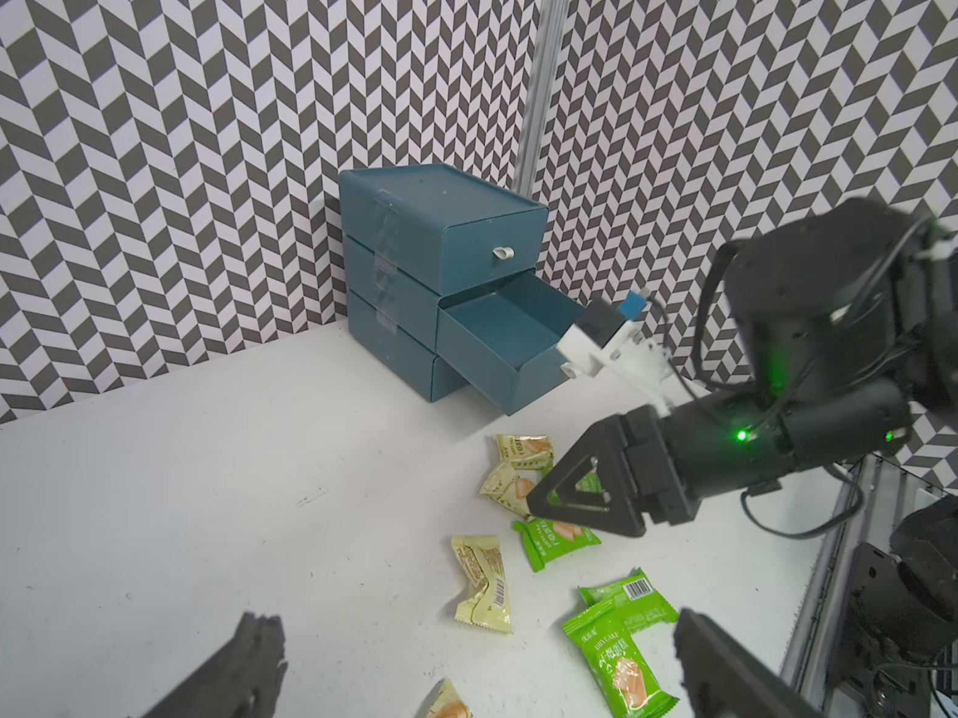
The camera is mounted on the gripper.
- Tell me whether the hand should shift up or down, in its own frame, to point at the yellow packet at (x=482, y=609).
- down
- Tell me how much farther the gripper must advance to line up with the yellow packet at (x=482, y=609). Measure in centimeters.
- ~17.3 centimetres
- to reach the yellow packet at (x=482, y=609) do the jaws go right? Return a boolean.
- true
